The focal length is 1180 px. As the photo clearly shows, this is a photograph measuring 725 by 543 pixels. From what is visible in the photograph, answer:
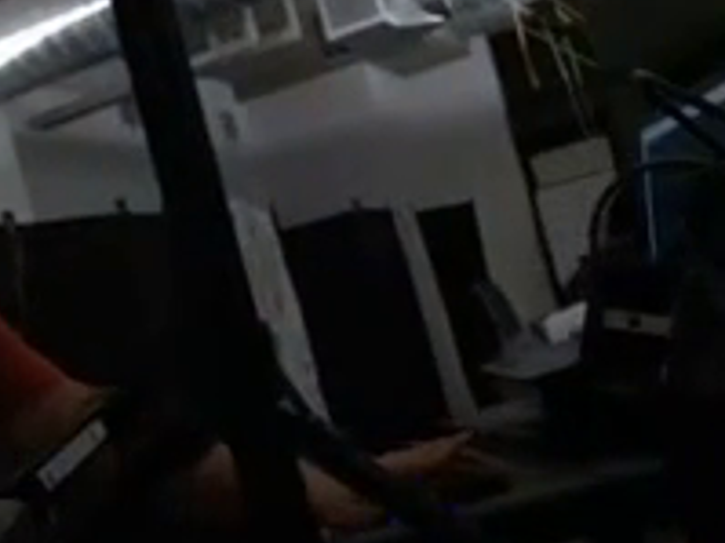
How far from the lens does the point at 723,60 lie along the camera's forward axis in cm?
123.3

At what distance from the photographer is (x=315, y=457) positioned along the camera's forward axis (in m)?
0.811

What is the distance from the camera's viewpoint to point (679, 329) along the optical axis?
1.835 feet

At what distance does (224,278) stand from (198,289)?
0.019 meters

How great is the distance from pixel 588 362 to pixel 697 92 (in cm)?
75.9

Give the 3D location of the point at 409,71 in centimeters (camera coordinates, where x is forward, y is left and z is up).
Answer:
(480.0, -18.2, 79.4)

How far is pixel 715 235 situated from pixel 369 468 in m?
0.286

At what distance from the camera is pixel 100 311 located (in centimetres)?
305.7

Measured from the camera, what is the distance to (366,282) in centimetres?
429.6

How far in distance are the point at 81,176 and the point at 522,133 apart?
5.835 feet

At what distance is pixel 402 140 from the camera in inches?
189.05

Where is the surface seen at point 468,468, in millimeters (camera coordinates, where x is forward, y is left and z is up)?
(1351, -120, -227)

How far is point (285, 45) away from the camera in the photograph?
191.09 inches

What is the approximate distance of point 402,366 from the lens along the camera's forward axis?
13.976 ft

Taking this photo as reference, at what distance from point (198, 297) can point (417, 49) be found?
161.73 inches

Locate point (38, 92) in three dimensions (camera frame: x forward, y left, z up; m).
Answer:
(4.798, 1.321, 0.720)

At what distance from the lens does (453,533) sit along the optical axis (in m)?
0.780
